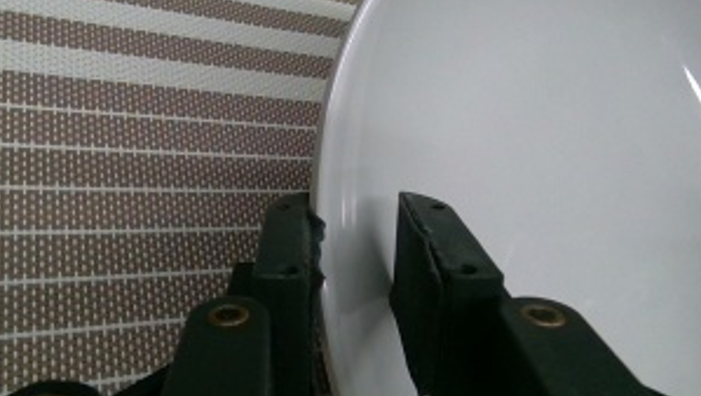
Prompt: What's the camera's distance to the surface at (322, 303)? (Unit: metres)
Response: 0.090 metres.

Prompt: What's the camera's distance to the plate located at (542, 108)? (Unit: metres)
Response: 0.175 metres.

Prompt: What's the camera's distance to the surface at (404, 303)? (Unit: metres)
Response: 0.093 metres.

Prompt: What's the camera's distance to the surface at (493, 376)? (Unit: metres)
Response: 0.074 metres.

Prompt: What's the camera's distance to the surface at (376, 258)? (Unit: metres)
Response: 0.106 metres.

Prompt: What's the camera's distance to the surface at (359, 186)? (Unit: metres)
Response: 0.110 metres.

